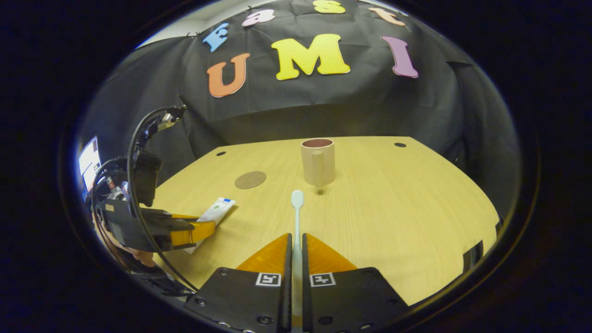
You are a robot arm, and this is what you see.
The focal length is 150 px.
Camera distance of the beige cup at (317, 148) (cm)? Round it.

About 29 centimeters.

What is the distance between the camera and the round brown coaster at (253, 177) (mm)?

Looks like 413 millimeters.

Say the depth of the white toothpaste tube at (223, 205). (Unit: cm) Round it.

About 29 centimeters from the camera.

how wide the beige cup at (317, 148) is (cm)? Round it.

7 centimeters

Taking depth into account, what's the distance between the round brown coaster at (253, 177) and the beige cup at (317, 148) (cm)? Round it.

Roughly 22 centimeters.

